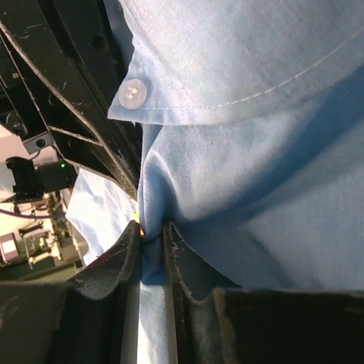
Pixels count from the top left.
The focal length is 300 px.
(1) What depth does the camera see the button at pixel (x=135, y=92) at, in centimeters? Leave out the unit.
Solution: 12
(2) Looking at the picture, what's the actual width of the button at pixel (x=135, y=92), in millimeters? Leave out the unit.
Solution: 12
